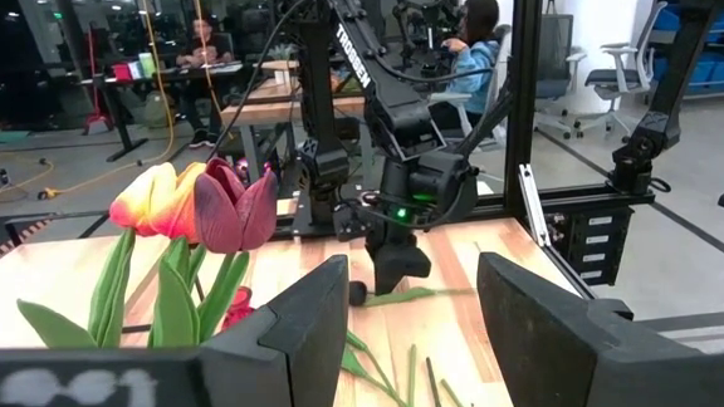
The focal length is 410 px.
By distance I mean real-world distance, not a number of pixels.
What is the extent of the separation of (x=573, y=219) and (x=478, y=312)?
0.365m

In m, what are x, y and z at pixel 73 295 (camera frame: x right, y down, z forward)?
(-0.281, 0.090, 0.407)

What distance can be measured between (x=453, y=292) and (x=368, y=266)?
14.6 cm

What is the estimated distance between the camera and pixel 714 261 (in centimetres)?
194.0

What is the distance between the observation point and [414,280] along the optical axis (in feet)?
2.036

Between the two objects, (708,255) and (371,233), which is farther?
(708,255)

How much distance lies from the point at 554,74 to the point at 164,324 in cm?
382.1

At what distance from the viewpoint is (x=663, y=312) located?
1.682 m

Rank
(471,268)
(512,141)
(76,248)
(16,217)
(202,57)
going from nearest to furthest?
(76,248) < (471,268) < (512,141) < (16,217) < (202,57)

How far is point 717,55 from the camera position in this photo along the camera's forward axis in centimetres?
374.2

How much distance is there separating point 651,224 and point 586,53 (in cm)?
185.1

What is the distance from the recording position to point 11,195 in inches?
128.79

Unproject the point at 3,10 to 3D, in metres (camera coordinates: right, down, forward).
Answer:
(-3.483, -1.876, 4.074)

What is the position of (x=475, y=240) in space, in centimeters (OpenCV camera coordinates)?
(20.1, 6.5, 70.9)

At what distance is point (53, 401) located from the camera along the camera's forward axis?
0.119ft

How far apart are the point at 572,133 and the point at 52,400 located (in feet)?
13.539

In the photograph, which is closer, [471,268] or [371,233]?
[371,233]

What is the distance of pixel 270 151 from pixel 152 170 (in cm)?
242.2

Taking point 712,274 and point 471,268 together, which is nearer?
point 471,268

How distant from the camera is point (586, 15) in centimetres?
341.0

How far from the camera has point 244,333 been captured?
0.065 meters

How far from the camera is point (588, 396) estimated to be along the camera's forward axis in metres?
0.059

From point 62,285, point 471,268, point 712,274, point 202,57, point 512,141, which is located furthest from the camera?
point 202,57
